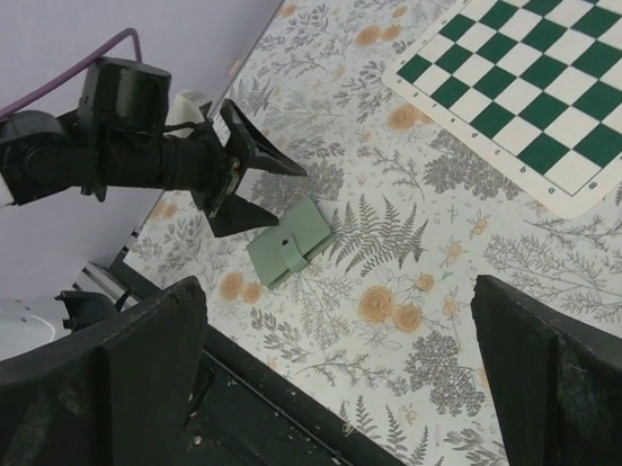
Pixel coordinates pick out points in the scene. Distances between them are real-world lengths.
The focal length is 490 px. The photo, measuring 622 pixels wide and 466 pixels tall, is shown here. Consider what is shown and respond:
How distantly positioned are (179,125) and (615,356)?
533mm

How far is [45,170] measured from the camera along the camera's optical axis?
42.2 cm

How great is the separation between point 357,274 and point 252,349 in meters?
0.152

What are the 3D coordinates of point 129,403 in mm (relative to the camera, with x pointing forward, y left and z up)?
(99, 36, -34)

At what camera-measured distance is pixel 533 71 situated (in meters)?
0.510

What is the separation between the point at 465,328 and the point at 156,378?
0.372m

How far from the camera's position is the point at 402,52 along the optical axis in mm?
638

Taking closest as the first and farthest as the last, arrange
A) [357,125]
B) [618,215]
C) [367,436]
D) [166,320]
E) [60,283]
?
[166,320] < [618,215] < [367,436] < [357,125] < [60,283]

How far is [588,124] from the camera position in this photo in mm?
448

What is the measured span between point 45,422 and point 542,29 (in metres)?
0.599

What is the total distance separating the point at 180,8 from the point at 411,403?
2.452 feet

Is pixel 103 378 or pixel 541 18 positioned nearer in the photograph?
pixel 103 378

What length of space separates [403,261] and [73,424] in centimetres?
44.4

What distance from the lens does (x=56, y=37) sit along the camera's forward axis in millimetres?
732

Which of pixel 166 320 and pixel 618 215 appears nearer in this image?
pixel 166 320

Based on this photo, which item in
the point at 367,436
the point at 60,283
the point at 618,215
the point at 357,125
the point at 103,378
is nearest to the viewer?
the point at 103,378

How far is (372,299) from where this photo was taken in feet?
1.660

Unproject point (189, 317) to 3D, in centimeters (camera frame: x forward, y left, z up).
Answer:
(13.6, 3.3, -2.3)

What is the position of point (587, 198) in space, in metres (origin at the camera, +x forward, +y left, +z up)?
(0.420, -0.248, 0.031)

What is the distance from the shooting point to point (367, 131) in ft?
2.012

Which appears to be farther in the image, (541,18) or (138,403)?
(541,18)

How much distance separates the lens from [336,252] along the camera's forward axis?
559 mm

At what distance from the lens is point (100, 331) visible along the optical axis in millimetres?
104
